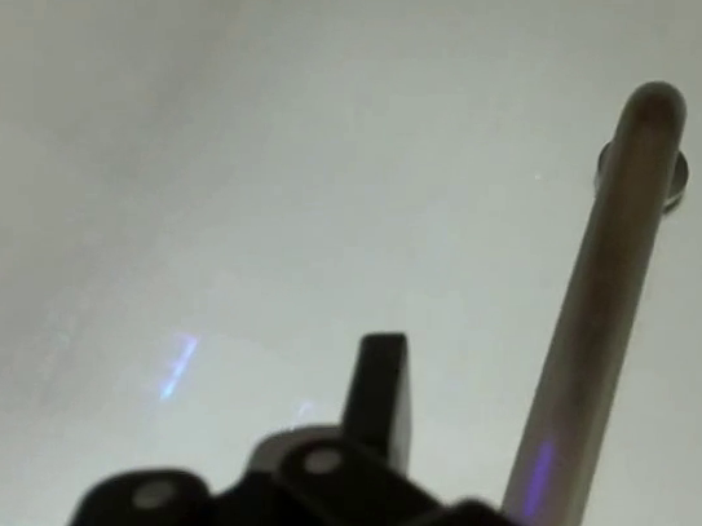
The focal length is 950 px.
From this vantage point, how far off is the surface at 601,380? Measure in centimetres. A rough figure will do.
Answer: 22 centimeters.
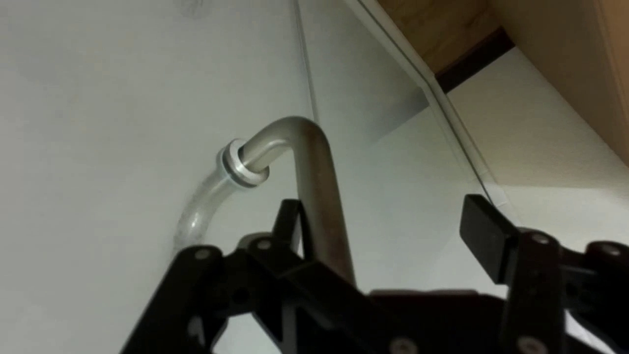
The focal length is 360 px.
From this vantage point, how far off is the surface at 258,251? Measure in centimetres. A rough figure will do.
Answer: 11 centimeters.
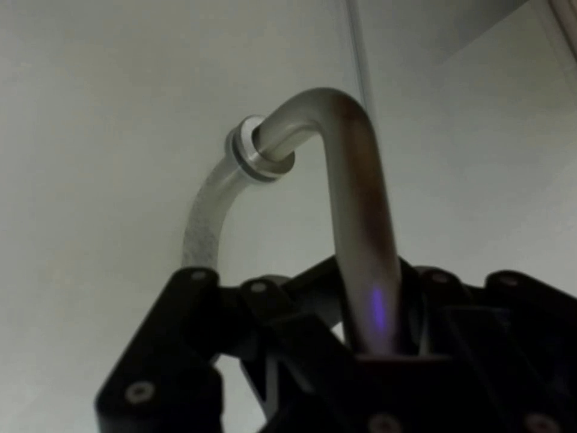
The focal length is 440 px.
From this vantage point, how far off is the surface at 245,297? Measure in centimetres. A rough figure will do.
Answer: 12 centimeters.
